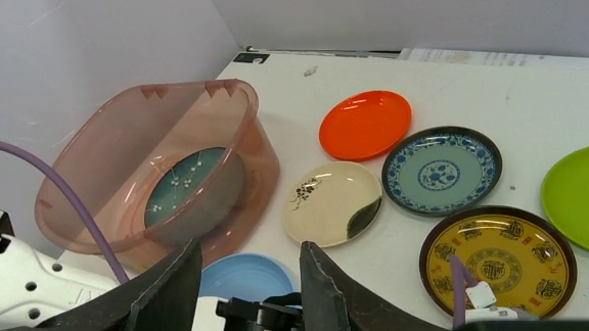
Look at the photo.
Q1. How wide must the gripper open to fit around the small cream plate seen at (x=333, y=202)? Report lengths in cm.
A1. 14.7

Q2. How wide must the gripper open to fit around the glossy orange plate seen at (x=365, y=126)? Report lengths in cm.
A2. 14.8

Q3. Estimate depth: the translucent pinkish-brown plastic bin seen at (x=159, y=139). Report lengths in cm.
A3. 84.2

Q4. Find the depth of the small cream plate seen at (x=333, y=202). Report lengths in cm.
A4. 59.7

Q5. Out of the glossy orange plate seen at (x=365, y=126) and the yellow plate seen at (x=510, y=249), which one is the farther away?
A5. glossy orange plate

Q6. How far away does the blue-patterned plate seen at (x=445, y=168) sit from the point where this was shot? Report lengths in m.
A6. 0.546

